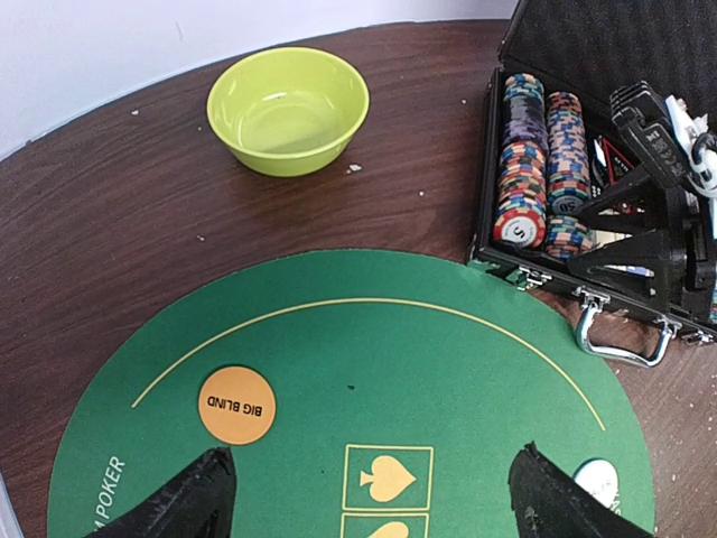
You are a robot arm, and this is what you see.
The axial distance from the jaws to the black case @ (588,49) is 27.8 centimeters.
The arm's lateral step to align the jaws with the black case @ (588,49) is 20.3 centimeters right.
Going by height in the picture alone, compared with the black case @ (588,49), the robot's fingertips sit lower.
